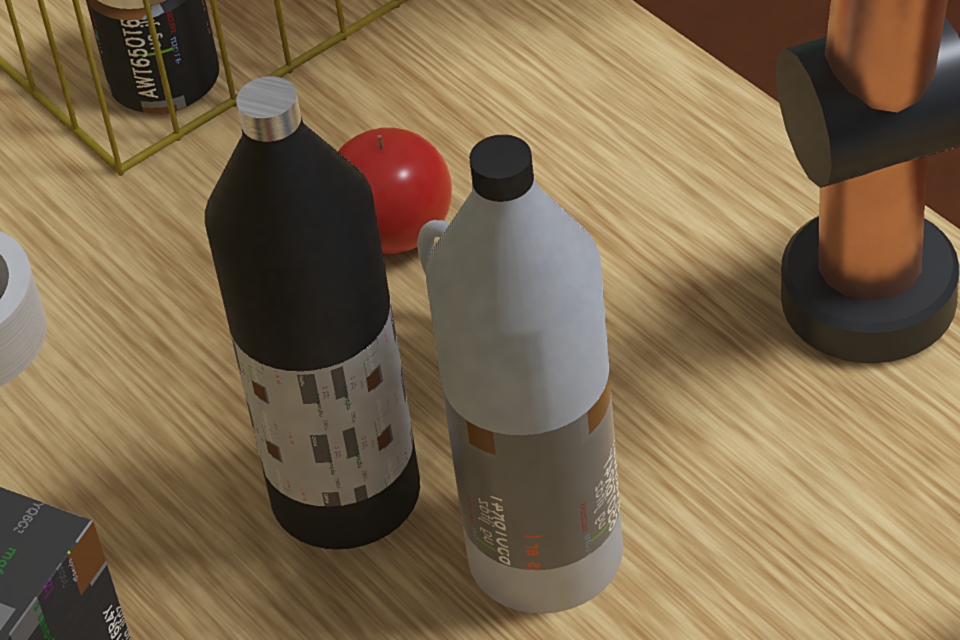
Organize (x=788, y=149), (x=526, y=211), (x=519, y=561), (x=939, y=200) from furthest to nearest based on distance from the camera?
(x=939, y=200) > (x=788, y=149) > (x=519, y=561) > (x=526, y=211)

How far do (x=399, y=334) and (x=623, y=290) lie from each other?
5.51 inches

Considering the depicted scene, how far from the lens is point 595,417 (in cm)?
136.1

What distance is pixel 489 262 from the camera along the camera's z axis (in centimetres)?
127.6

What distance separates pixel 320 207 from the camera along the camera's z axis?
1.324 meters

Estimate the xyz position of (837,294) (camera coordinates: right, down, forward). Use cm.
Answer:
(21.0, -1.5, 155.1)

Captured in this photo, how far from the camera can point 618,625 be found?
4.752ft

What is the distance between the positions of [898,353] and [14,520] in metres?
0.538

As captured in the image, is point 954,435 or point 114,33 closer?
point 954,435

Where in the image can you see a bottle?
[312, 327]

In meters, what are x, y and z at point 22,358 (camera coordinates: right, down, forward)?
(-0.279, 0.023, 1.608)

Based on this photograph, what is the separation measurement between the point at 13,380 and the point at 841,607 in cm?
52.5

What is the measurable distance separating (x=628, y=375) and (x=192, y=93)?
0.380 m

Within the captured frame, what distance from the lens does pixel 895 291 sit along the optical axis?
1.544m

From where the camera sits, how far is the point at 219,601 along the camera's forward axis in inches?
58.40

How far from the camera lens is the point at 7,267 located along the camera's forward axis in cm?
161.6

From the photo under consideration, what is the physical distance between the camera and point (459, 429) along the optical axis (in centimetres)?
136.8

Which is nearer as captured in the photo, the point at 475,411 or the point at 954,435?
the point at 475,411
